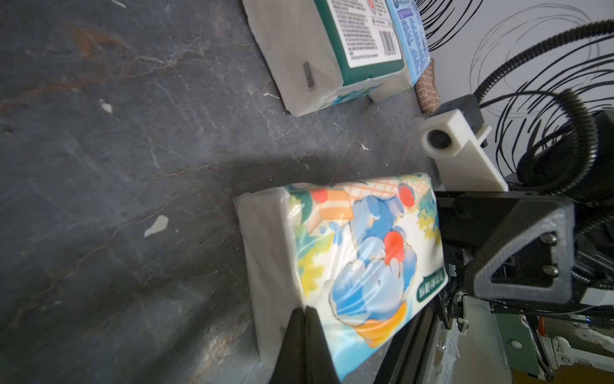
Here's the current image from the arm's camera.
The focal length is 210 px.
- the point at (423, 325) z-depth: 280mm
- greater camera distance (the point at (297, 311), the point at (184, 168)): The point at (184, 168)
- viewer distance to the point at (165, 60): 117mm
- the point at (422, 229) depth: 150mm
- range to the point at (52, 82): 86mm
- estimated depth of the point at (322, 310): 96mm
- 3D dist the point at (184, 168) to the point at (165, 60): 57mm
